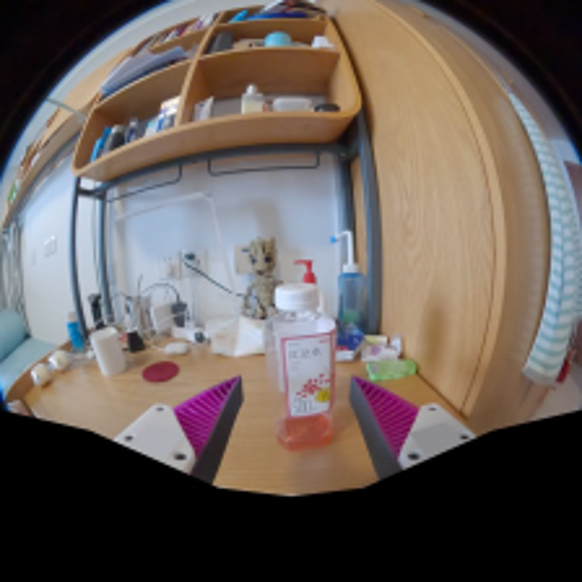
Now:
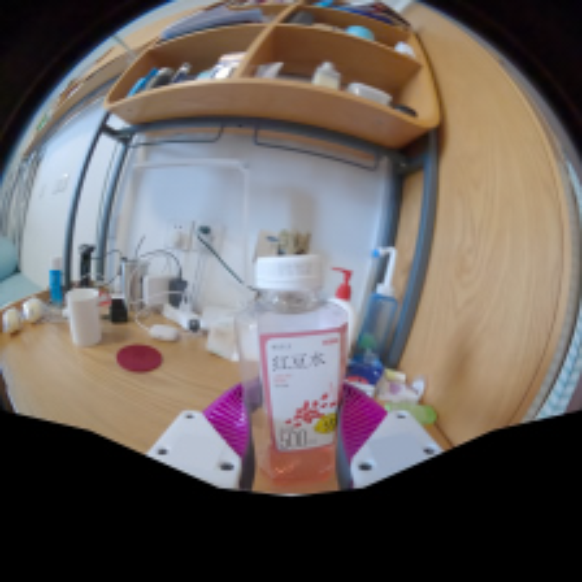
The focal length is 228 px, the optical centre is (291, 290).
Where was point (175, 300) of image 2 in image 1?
[179, 320]
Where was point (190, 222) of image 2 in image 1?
[177, 253]
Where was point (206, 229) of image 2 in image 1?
[191, 256]
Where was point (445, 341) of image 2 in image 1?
[407, 299]
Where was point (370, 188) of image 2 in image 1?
[320, 182]
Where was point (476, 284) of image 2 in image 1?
[419, 243]
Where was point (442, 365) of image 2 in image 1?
[410, 320]
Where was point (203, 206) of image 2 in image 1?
[184, 237]
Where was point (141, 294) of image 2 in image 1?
[151, 323]
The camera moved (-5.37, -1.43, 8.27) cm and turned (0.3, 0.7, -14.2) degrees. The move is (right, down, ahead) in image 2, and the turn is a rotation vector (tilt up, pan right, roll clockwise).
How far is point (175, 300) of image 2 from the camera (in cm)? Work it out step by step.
Same point in image 1: (179, 320)
Lens distortion: too large to triangulate
Depth ≈ 48.7 cm
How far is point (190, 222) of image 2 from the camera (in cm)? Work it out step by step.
Same point in image 1: (177, 253)
Lens distortion: too large to triangulate
Depth ≈ 55.1 cm
